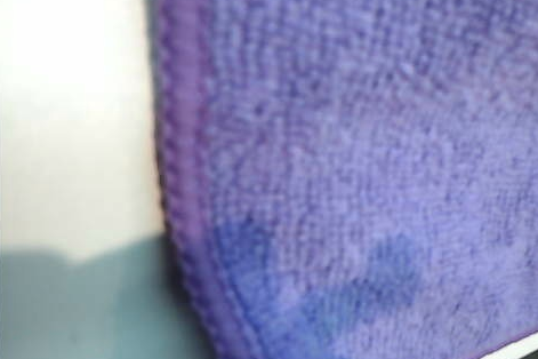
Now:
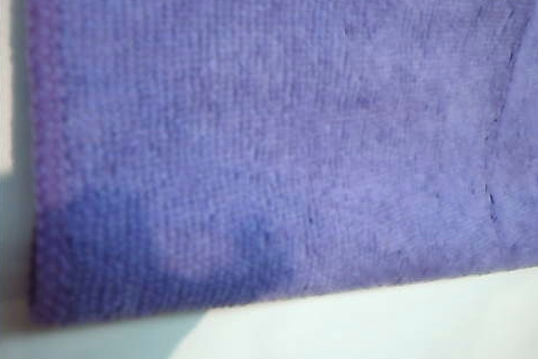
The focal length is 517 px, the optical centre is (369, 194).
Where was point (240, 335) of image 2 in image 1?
out of view
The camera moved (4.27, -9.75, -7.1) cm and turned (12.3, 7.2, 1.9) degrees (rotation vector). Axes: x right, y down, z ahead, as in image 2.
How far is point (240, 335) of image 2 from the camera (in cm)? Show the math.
Same point in image 1: out of view, so can't triangulate
Depth by eye ≈ 15.2 cm
